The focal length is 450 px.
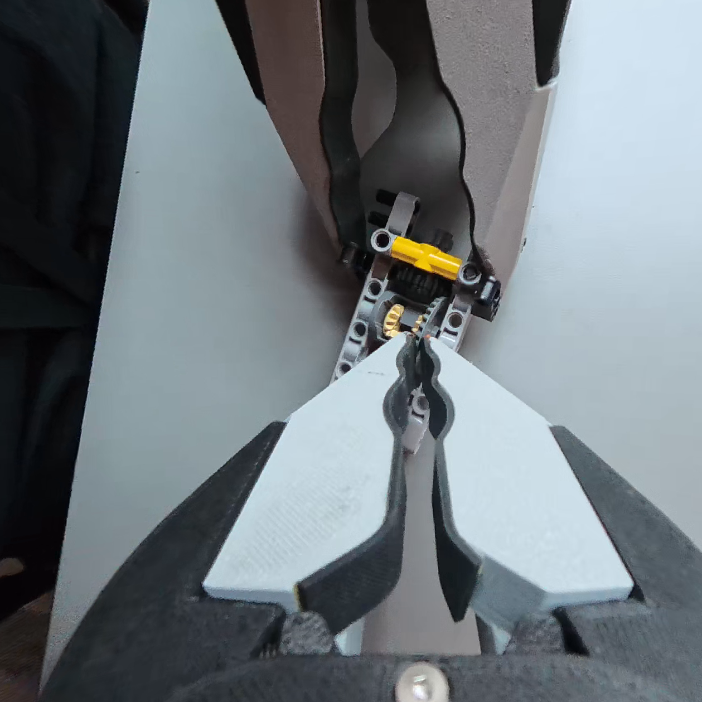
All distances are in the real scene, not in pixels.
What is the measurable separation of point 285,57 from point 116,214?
0.12 meters

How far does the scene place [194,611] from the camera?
0.207ft

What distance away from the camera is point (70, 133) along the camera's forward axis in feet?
0.66

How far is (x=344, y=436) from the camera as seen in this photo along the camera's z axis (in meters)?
0.09

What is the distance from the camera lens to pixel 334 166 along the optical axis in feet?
0.49

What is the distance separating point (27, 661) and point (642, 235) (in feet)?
4.45

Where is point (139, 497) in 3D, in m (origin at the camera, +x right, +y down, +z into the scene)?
(-0.087, 0.064, 0.205)

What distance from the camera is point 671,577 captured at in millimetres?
57

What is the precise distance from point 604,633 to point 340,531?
4.1cm

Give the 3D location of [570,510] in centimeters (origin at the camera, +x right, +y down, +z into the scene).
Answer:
(3.8, 2.7, 7.0)

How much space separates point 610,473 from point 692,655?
0.03 m

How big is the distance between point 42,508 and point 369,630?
6.39 inches

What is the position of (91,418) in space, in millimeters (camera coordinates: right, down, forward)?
(-110, 31, 216)

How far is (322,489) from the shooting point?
80 millimetres

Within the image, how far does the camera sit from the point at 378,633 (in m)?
0.17

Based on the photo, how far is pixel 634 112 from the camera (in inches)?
6.28

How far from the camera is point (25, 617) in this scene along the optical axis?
105.4cm

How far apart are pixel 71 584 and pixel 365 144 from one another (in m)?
0.22
